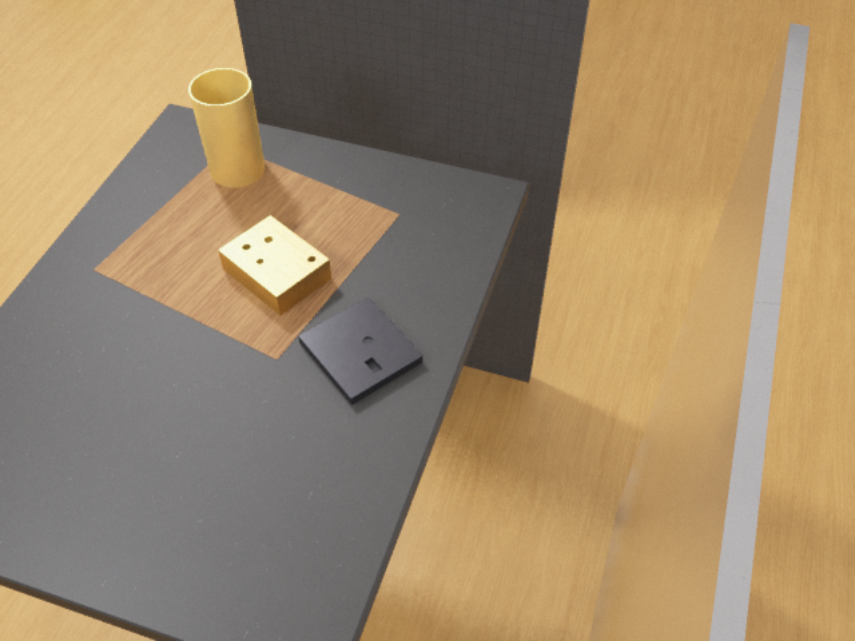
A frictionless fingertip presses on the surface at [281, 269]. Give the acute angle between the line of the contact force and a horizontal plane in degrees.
90°
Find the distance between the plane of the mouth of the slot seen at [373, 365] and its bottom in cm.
0.9 cm
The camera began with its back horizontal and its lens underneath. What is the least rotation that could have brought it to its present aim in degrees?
39°
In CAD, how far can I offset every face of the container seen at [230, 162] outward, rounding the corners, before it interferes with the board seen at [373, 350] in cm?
27.1 cm
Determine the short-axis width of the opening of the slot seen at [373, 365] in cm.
1.1 cm
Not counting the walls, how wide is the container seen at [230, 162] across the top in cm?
7.4 cm
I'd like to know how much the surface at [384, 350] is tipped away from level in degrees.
0°
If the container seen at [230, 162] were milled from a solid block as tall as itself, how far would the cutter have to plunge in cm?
13.2 cm
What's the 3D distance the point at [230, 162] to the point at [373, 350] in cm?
34.8 cm
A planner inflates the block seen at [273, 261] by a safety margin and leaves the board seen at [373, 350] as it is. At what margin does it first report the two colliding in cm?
4.7 cm
